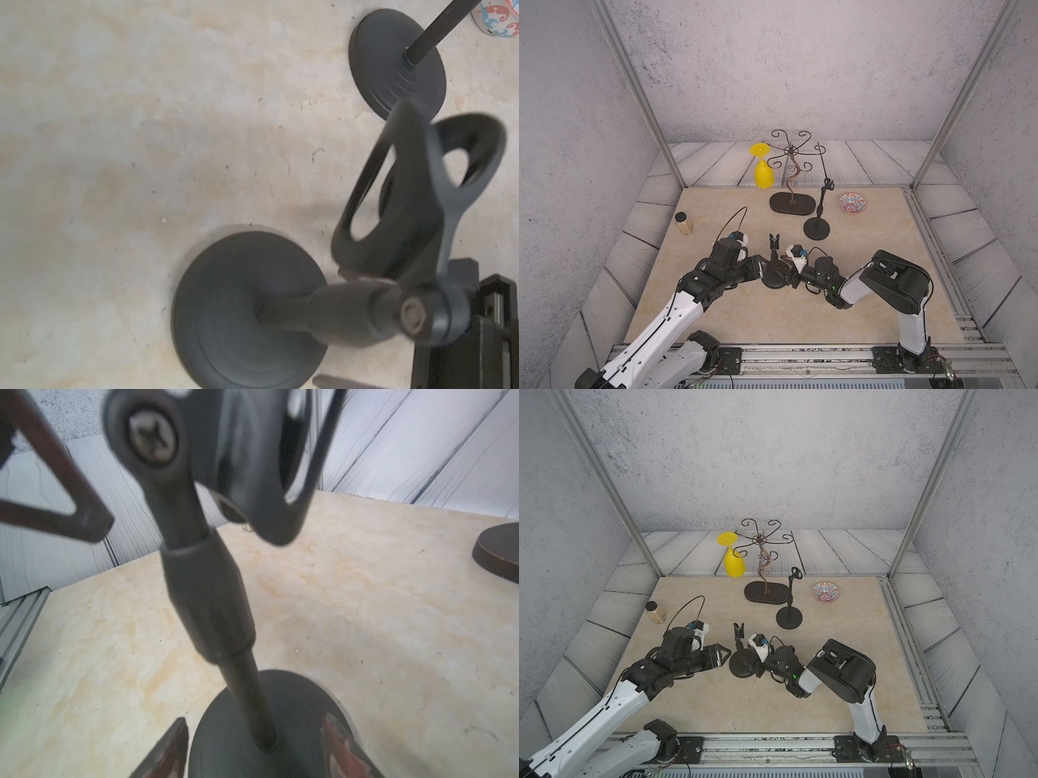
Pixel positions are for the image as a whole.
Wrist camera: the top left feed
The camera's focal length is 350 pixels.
[request] What depth does the camera see point (281, 256) at? Answer in mm. No need to be exact. Leave out the unit.
[reply] 258
[request] What depth does the camera see point (88, 263) at? Answer in mm. No need to be exact. Leave out the unit.
[reply] 234
[request] What depth does the camera see point (96, 292) at? Answer in mm. No need to be exact. Leave out the unit.
[reply] 231
[request] What depth does the camera see point (295, 134) at? Answer in mm. No need to be exact. Leave out the unit.
[reply] 305
[request] What depth does the camera see point (262, 166) at? Answer in mm. No need to be exact. Leave out the unit.
[reply] 288
[request] What depth does the camera see point (62, 370) at? Answer in mm. No need to be exact. Leave out the unit.
[reply] 214
